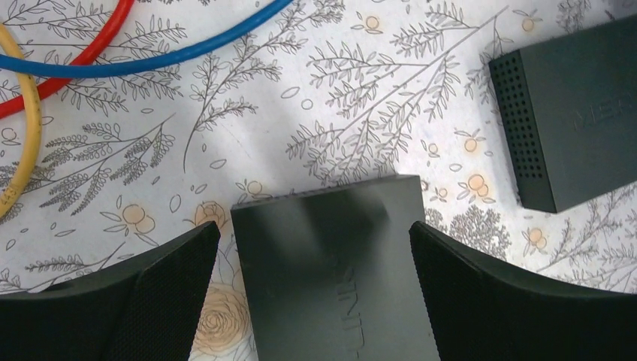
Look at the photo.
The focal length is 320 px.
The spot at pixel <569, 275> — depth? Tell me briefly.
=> Close to 22.6 cm.
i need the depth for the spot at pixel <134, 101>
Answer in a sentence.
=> Its depth is about 16.5 cm.
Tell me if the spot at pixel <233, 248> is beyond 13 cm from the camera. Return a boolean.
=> True
